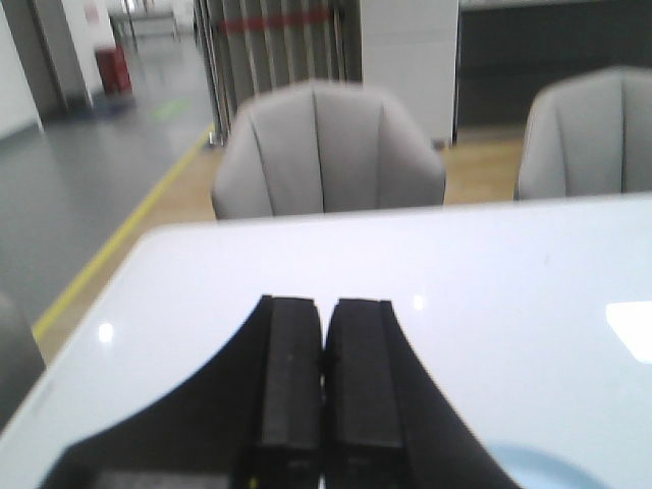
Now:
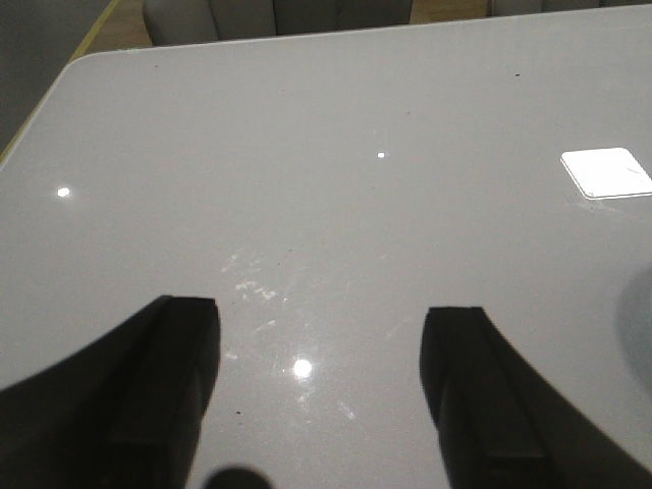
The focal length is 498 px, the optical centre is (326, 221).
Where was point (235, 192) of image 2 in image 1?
hidden
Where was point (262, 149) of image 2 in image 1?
hidden
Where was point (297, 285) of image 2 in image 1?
hidden
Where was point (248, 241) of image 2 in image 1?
hidden
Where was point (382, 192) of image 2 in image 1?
hidden
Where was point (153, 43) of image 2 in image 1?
[216, 217]
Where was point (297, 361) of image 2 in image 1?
out of view
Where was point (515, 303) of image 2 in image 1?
out of view
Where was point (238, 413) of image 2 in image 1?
out of view
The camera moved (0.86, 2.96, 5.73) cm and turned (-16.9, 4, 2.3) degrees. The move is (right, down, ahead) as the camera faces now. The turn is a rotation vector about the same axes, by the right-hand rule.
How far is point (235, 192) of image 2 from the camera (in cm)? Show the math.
In image 1: hidden, so can't triangulate
Estimated depth: about 52.1 cm
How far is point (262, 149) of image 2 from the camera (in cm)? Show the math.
In image 1: hidden, so can't triangulate
Estimated depth: about 57.4 cm
